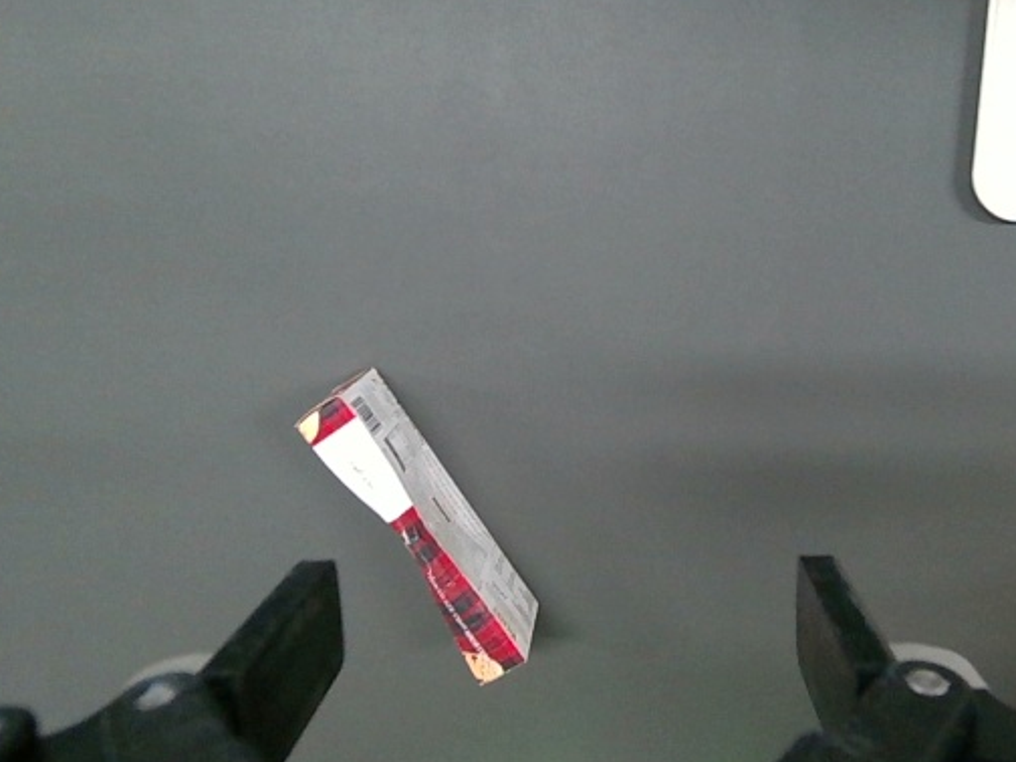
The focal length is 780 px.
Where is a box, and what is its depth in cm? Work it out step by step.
Pixel: (357, 430)
Endpoints: (332, 394), (524, 660)
Apparent size = √((524 − 332)² + (660 − 394)²) = 328 px
Real size ≈ 23.4 cm
Depth = focal length × real size / apparent size = 780 × 23.4 / 328 = 55.6 cm
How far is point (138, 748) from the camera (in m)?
0.092
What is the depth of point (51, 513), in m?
0.648
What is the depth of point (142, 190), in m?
0.595
